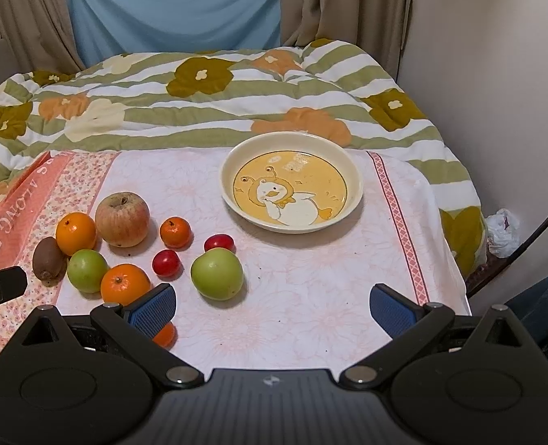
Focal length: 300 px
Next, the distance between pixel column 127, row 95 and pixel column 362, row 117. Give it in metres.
0.825 metres
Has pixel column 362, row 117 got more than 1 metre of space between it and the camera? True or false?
False
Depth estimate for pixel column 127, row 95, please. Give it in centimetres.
95.1 centimetres
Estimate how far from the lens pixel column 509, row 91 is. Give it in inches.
25.8 inches
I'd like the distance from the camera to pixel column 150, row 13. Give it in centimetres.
119.5 centimetres
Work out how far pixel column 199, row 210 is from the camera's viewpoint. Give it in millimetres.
404 millimetres
